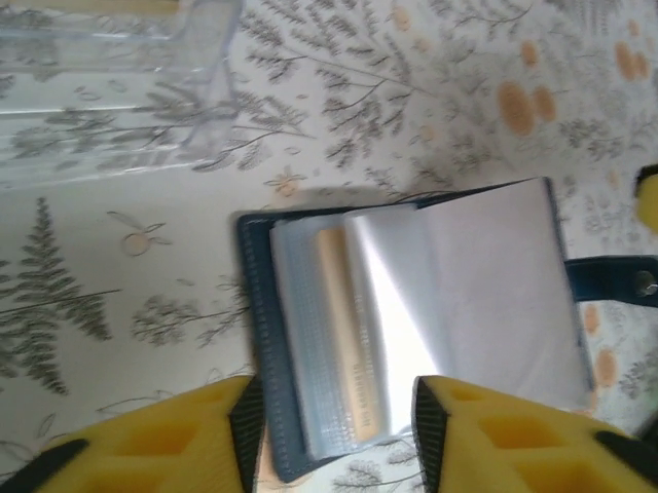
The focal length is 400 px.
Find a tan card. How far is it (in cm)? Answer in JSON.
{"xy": [357, 385], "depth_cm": 16.3}
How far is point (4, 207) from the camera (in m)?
0.120
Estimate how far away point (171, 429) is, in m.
0.071
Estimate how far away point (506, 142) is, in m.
0.264
